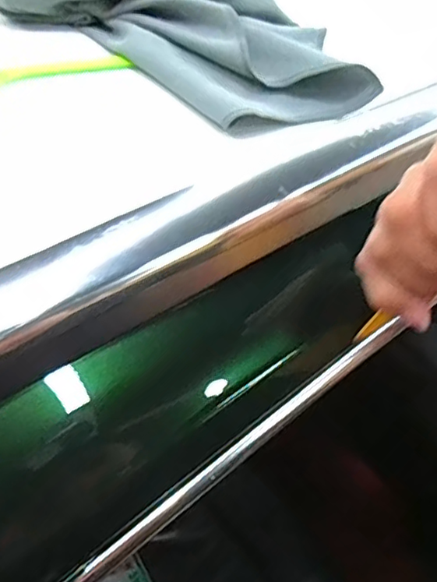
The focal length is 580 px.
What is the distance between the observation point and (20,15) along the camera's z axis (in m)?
0.39

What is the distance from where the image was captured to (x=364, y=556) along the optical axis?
114.6 cm

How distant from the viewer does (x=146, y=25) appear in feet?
1.25

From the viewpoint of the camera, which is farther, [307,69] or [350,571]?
[350,571]

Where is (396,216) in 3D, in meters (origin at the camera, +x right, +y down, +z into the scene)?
(0.067, -0.028, 0.218)

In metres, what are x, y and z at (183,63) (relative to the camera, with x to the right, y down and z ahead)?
(-0.022, -0.142, 0.364)

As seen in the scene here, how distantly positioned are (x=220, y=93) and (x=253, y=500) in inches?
39.82

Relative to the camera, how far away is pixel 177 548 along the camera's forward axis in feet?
3.49

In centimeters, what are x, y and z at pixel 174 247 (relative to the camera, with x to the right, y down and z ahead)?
(-1.9, -1.9, 25.5)

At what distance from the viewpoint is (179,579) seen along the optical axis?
1.04 metres

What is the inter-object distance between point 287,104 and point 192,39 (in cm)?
7.6

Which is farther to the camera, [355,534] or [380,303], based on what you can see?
[355,534]

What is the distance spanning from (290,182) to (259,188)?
16mm

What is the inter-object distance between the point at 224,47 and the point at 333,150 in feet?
0.38

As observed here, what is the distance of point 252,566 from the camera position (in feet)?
3.46

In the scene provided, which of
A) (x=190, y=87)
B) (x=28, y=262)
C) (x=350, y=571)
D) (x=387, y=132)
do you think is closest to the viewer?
(x=28, y=262)

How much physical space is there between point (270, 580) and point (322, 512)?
0.19 meters

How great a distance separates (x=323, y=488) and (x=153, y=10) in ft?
3.35

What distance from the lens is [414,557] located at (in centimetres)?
112.2

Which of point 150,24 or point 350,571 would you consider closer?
point 150,24

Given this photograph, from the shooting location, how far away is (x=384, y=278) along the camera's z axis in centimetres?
23.7

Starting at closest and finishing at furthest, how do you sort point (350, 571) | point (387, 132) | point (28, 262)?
point (28, 262) → point (387, 132) → point (350, 571)

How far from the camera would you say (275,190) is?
0.894 ft
